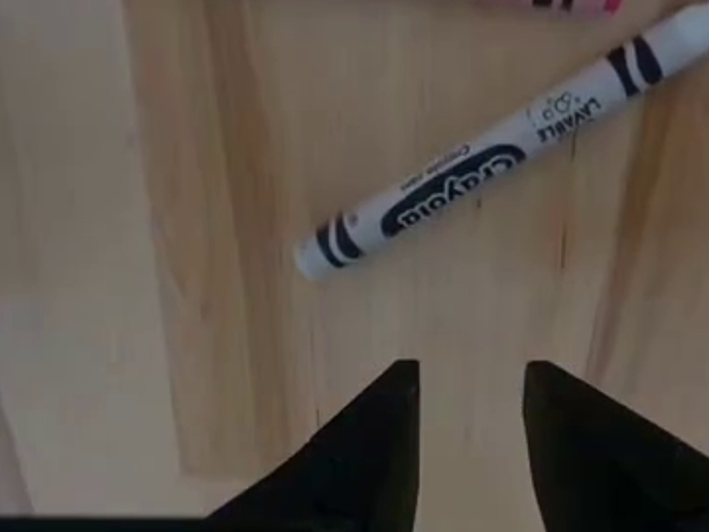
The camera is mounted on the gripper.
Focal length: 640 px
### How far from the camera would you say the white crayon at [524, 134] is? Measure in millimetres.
About 110mm

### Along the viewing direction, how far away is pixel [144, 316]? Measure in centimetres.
About 14.5cm

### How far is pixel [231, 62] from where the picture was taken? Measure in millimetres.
About 119mm

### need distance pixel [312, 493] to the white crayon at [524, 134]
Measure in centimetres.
About 7.4cm

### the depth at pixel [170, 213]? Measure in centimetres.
About 13.4cm

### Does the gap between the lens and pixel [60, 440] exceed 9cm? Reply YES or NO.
YES

